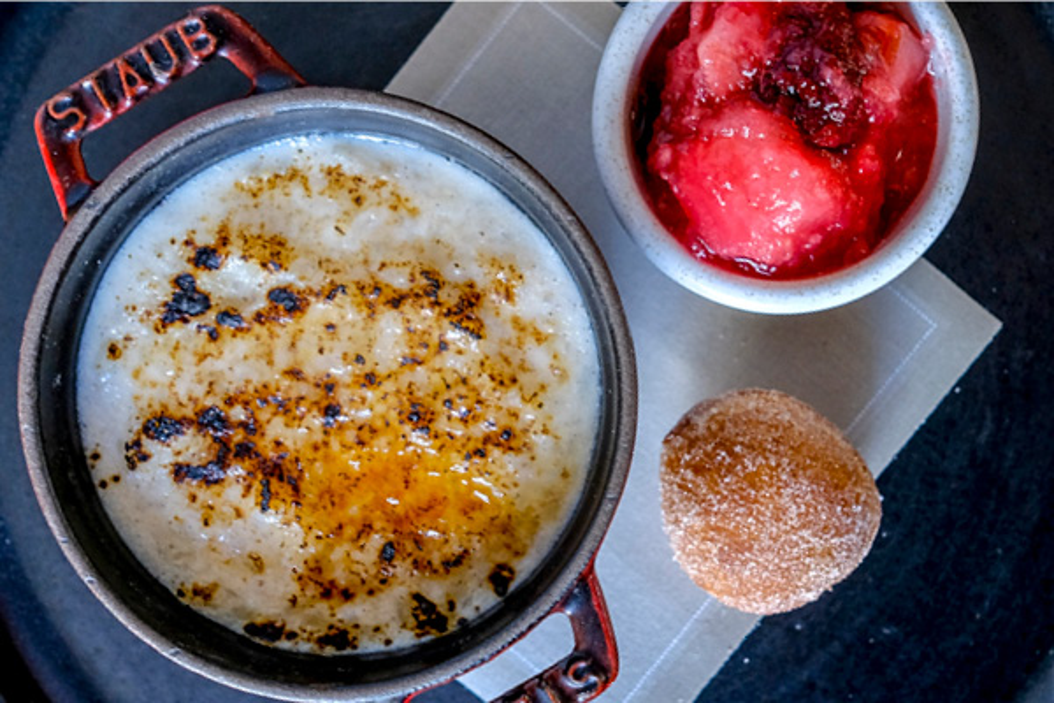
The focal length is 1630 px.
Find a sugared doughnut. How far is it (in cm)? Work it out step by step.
Position in the image: (765, 501)
Edges: (689, 412), (837, 582)
Size in pixels = √((837 − 689)² + (582 − 412)²) = 225 px
True size ≈ 4.1 cm
Distance = focal length × true size / size in pixels = 1630 × 4.1 / 225 = 29.7 cm
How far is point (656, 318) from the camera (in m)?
0.319
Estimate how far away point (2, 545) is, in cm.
32.8
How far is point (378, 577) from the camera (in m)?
0.288
